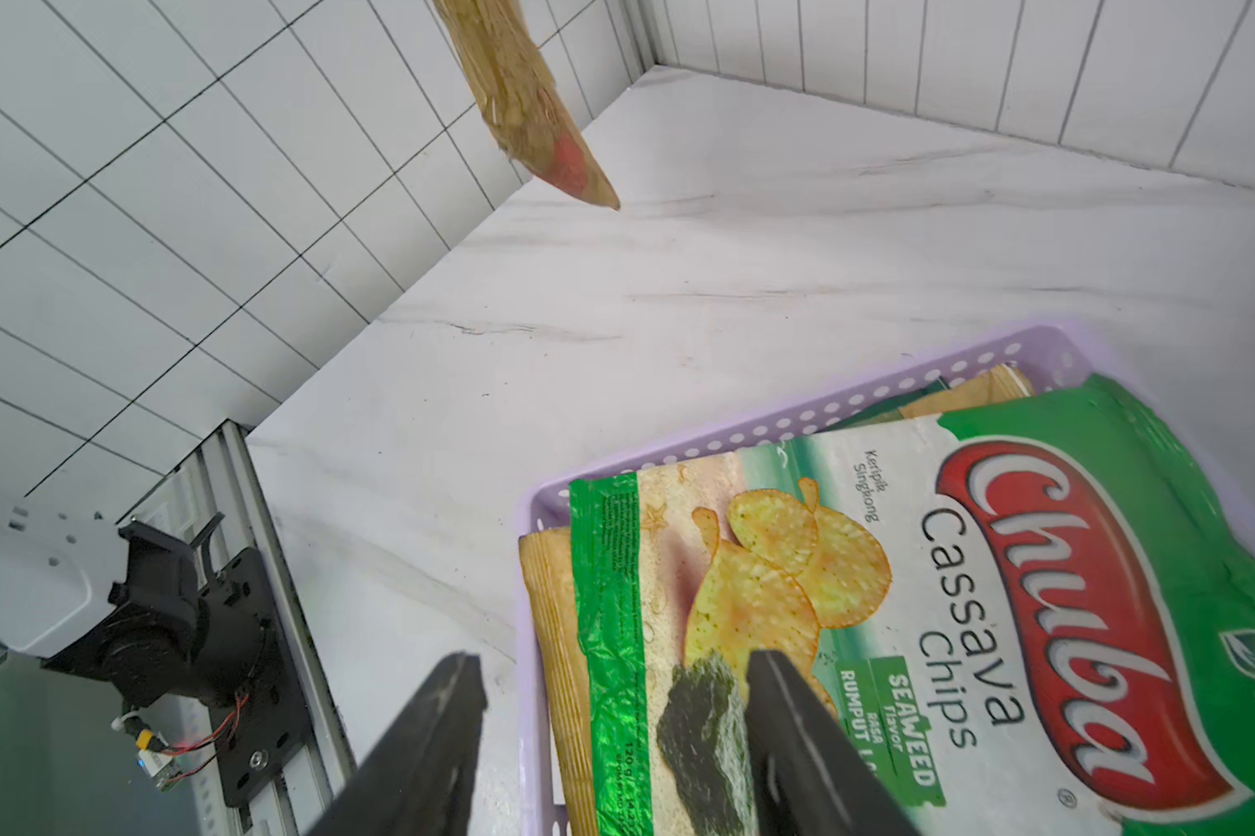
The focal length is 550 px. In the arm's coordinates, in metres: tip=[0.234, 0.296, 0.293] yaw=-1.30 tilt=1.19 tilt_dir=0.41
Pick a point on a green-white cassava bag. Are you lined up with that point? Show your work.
Green-white cassava bag: at (1039, 599)
Spot straight below the gripper: (780, 808)
Gap right in the image ≈ 0.130 m
Gap up in the image ≈ 0.060 m
Image right, in the arm's axes = (cos(yaw), sin(yaw)) = (cos(-1.30), sin(-1.30)) = (0.267, -0.964)
Image up, in the arm's axes = (-sin(yaw), cos(yaw)) = (0.964, 0.267)
Move = gap right × image right + gap up × image up = 0.130 × (0.267, -0.964) + 0.060 × (0.964, 0.267) = (0.093, -0.109) m
Target = tip + move = (0.234, 0.296) + (0.093, -0.109) = (0.327, 0.187) m
Length of the move = √(0.093² + (-0.109)²) = 0.143 m
Lined up (within 0.02 m)? 0.143 ≥ 0.02, so no
